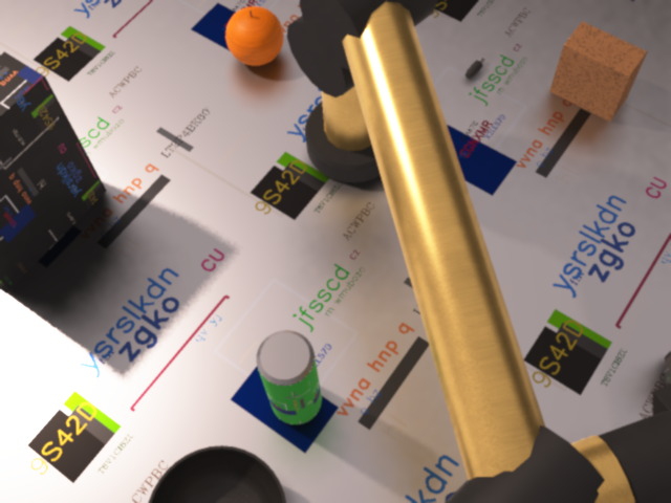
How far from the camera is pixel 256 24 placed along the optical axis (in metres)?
1.006

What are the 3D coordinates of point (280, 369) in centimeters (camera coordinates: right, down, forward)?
(-4.9, 10.6, 72.3)

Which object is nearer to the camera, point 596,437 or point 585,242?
point 596,437

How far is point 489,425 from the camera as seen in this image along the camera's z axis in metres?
0.587

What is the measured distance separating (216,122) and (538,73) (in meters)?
0.417

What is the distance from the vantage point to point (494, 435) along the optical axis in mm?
583

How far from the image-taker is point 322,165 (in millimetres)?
957

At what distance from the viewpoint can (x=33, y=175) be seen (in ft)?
2.796

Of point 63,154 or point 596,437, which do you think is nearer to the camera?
point 596,437

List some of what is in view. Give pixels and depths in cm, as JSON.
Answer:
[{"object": "box", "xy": [597, 70], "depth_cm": 94.7}, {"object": "can", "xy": [289, 376], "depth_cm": 71.9}]

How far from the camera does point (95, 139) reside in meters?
1.015

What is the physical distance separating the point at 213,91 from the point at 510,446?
2.120 feet

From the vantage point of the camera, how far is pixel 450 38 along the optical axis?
1.072 metres

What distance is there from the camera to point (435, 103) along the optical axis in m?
0.696

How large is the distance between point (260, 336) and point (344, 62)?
1.017ft

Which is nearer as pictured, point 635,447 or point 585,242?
point 635,447

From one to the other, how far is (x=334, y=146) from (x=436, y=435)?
1.162 feet

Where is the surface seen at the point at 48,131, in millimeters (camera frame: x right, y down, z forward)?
(-298, -125, 838)
